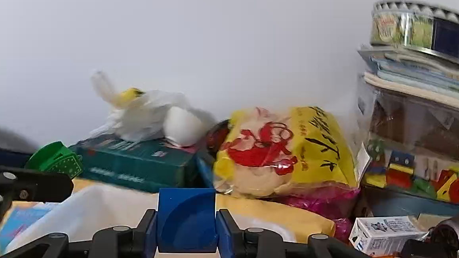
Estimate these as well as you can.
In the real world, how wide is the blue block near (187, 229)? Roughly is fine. 26 mm.
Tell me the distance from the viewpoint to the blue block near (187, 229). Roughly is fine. 129 mm.
